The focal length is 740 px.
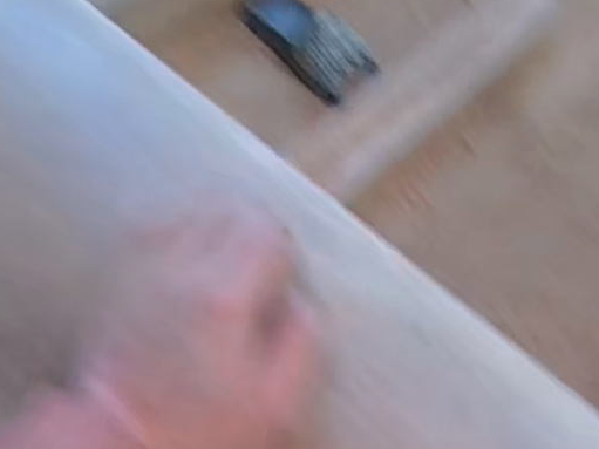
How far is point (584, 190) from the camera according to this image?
0.935m

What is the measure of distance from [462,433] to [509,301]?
1.702ft

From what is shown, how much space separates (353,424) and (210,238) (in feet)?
0.365

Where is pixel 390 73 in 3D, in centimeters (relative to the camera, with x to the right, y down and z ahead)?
(12.6, -20.9, 102.3)

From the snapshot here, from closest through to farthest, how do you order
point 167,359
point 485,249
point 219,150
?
1. point 167,359
2. point 219,150
3. point 485,249

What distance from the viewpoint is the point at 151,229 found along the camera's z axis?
366mm

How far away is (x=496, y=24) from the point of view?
1.095 meters

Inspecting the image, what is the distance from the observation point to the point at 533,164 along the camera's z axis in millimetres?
959

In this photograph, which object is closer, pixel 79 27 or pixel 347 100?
pixel 79 27

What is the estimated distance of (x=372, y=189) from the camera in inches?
36.10

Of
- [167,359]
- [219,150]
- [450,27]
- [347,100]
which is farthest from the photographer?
[450,27]

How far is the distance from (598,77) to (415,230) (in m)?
0.379

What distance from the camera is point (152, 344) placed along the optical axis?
1.077 feet

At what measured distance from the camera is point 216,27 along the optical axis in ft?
3.369

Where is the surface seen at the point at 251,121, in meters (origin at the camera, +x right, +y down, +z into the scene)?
(-0.062, -0.133, 0.953)

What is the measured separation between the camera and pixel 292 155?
3.037ft

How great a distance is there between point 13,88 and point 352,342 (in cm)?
28.5

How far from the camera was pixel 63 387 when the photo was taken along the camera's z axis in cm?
34.3

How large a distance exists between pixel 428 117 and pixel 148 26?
39.1 cm

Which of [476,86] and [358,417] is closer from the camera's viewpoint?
[358,417]

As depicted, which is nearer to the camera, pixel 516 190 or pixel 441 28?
pixel 516 190

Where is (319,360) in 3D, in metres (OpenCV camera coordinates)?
(0.010, 0.066, 0.359)

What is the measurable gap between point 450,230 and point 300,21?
1.226ft
